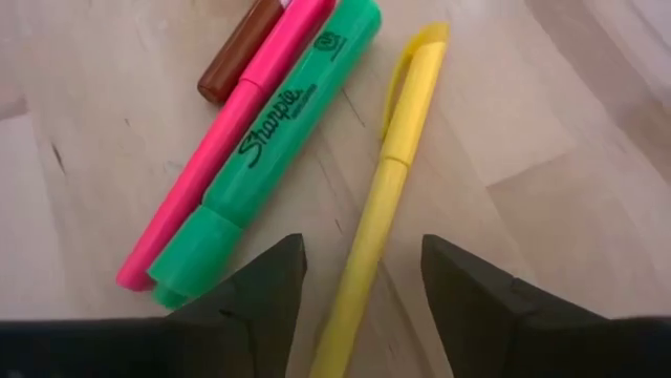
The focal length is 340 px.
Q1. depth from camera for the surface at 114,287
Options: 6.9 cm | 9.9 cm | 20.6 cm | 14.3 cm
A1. 9.9 cm

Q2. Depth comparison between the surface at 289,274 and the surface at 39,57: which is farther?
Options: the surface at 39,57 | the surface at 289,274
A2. the surface at 39,57

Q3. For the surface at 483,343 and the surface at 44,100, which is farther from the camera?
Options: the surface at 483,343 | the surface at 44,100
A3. the surface at 44,100

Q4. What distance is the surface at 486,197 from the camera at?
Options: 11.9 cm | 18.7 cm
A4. 11.9 cm

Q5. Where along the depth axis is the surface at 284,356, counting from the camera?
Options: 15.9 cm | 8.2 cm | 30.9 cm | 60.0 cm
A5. 8.2 cm

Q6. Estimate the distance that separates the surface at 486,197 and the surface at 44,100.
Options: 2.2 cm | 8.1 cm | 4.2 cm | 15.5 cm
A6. 15.5 cm

